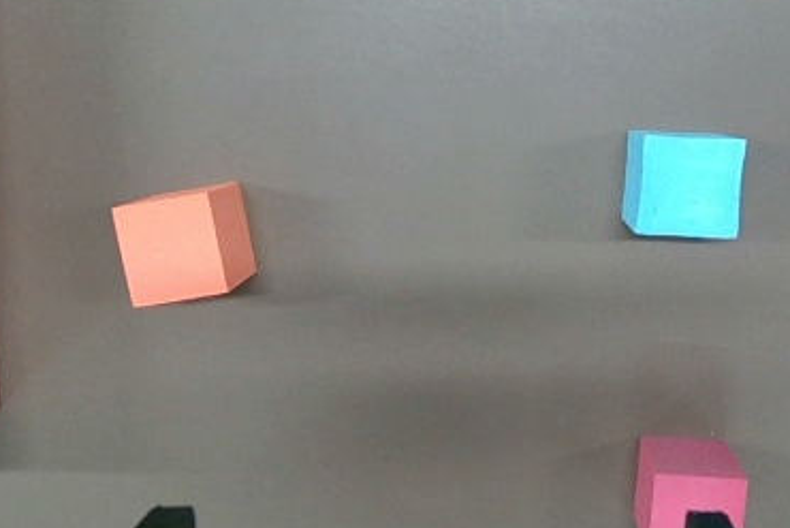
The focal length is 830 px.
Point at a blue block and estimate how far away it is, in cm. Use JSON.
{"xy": [682, 191], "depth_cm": 48.1}
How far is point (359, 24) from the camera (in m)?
0.530
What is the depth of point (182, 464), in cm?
57.6
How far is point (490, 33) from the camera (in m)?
0.529
